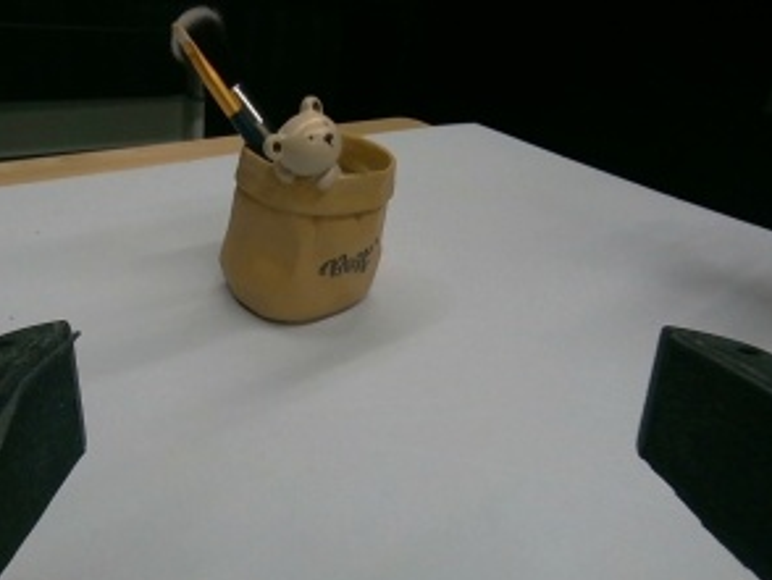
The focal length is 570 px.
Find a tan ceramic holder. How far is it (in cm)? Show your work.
Pixel: (303, 237)
Endpoints: (231, 212), (378, 240)
Span in the image = sqrt((378 - 231)**2 + (240 - 212)**2) = 150 px
Actual span ~ 7.4 cm
Distance = focal length * actual span / span in the image = 570 * 7.4 / 150 = 28.1 cm
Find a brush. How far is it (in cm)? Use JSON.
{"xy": [198, 45], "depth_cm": 26.0}
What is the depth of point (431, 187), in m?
0.487
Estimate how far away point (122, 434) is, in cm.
21.4
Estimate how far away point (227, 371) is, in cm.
25.3
